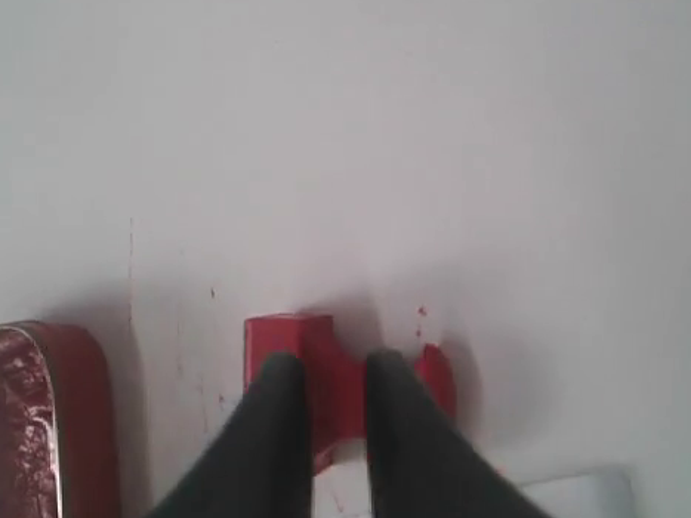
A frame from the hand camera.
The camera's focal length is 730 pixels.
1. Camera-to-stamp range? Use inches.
Approx. 7.5 in
